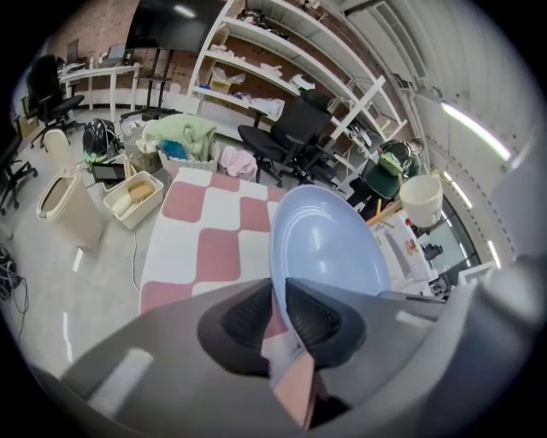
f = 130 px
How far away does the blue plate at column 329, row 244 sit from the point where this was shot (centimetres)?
17.6 centimetres
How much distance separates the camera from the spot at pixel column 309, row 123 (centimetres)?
109.6 centimetres
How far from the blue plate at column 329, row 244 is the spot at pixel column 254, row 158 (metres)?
1.046 metres
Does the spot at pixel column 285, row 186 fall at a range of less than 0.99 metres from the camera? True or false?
False
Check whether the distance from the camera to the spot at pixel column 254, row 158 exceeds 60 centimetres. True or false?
True
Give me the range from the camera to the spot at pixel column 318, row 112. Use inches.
41.1 inches
